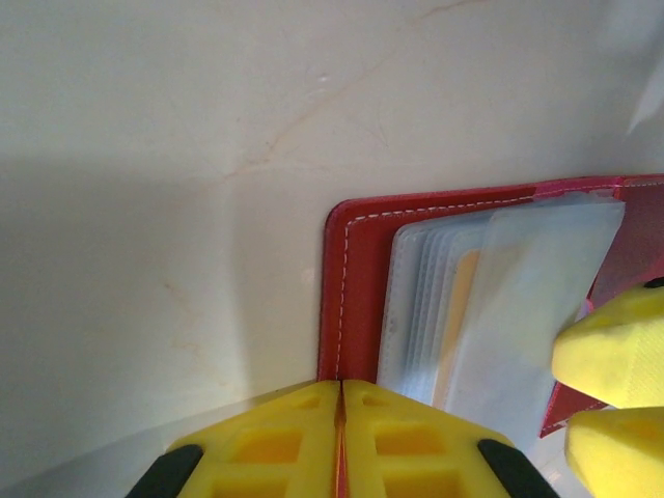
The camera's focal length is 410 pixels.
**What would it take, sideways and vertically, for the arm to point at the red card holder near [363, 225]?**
Move the gripper 0.4 cm to the right and 4.2 cm up.

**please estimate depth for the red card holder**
Looks like 7.9 cm.

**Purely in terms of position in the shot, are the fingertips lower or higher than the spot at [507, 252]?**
The fingertips are lower in the shot.

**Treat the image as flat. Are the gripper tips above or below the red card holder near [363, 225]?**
In the image, the gripper tips are below the red card holder near [363, 225].

